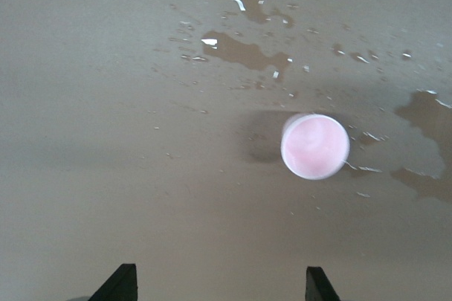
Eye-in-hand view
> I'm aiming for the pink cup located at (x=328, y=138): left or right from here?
Right
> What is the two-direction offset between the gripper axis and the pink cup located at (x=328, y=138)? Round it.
12 centimeters right; 9 centimeters up
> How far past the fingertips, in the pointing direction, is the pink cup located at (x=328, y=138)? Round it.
Approx. 20 centimeters
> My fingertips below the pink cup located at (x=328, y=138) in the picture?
Yes
